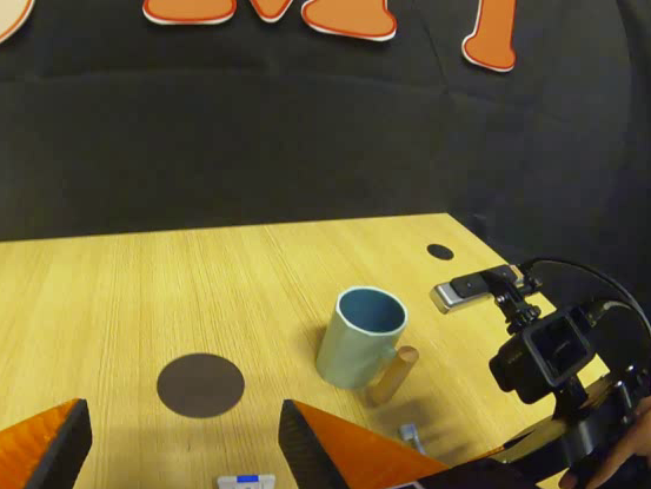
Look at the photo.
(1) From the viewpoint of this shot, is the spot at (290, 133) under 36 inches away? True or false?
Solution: true
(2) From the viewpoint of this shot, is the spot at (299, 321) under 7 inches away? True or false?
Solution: false
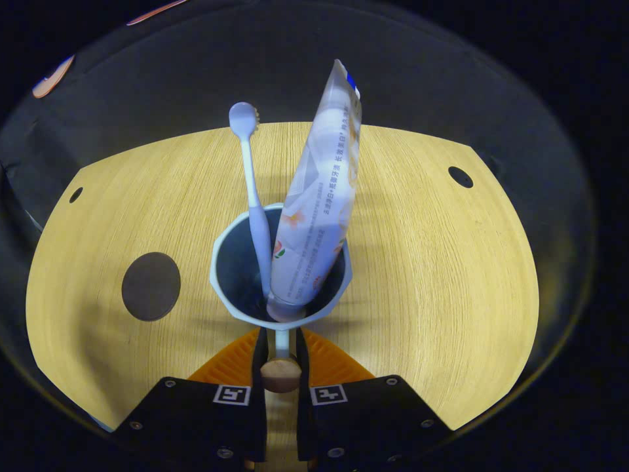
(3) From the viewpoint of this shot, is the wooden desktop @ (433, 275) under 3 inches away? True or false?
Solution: false
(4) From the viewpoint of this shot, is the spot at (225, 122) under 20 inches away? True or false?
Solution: true
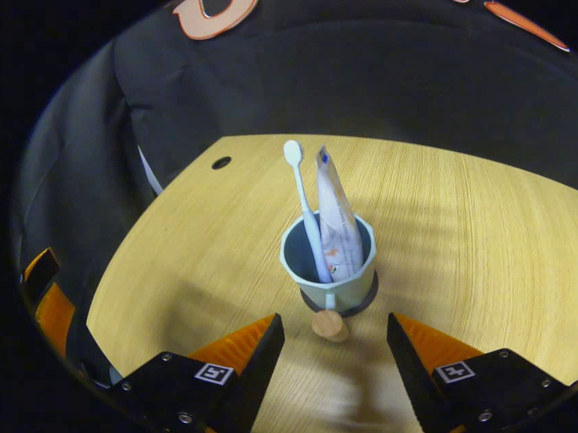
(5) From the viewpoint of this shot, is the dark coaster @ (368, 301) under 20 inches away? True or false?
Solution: true
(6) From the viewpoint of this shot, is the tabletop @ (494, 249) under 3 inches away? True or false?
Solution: false
